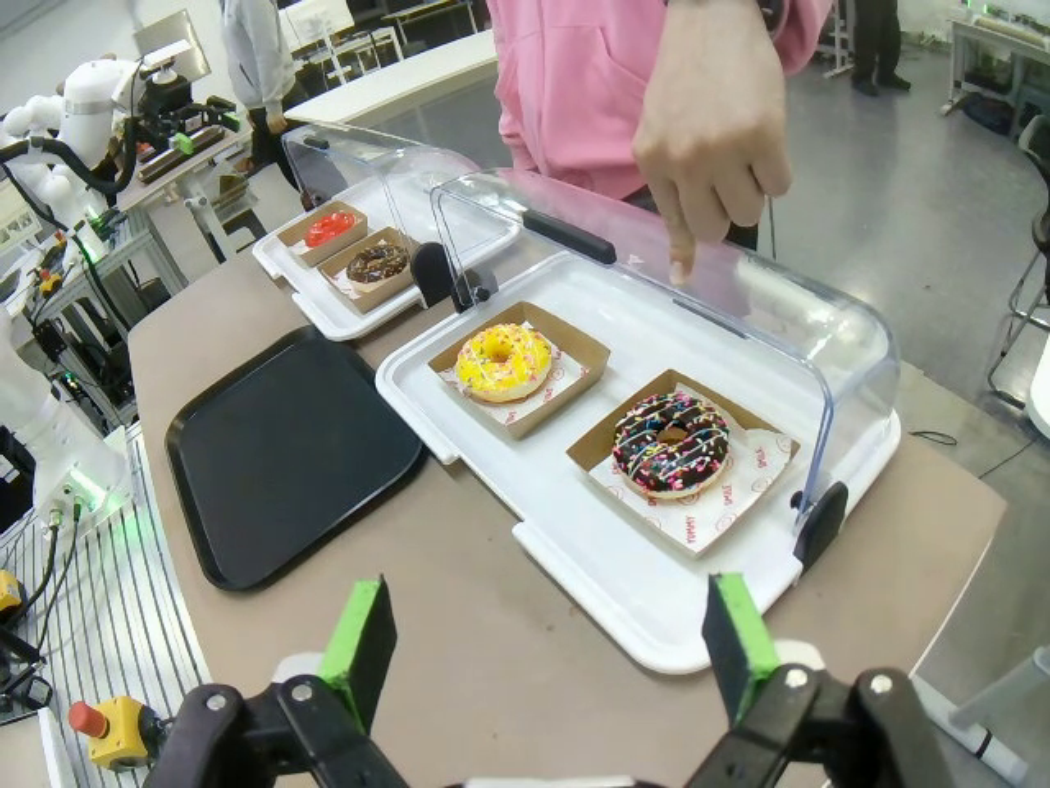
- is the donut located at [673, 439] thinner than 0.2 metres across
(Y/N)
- Y
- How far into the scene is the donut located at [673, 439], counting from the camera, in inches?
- 17.6 inches.
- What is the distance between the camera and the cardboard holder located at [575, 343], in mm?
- 578 millimetres, roughly.
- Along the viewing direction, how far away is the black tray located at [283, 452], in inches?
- I'd say 23.7 inches.
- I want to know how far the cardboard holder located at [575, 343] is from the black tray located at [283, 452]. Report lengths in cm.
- Close to 33.1 centimetres.
